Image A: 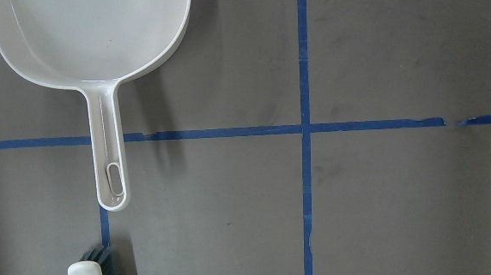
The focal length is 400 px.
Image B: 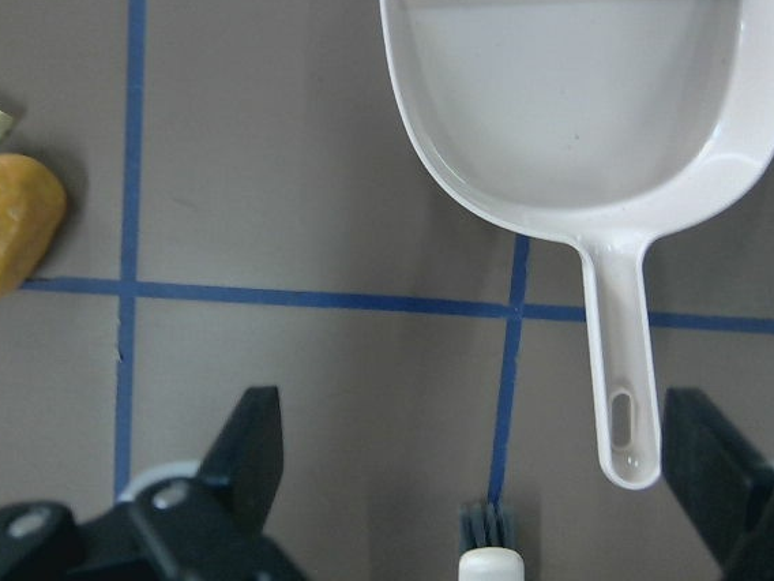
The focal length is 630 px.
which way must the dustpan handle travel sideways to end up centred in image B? left
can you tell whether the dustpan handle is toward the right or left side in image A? left
